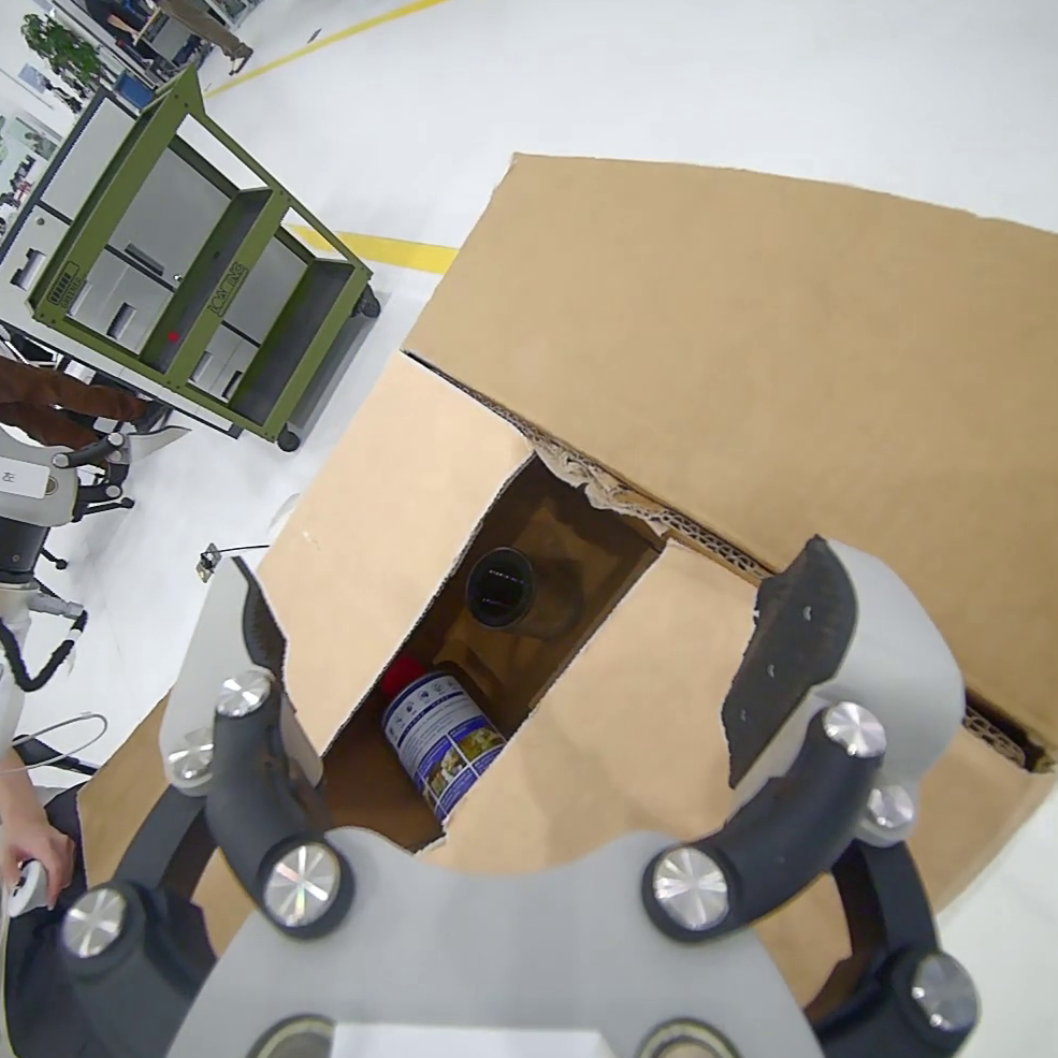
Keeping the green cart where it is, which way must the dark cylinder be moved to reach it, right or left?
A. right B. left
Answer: B
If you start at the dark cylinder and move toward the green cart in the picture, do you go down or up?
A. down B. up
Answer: B
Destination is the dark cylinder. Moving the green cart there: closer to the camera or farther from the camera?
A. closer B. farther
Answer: A
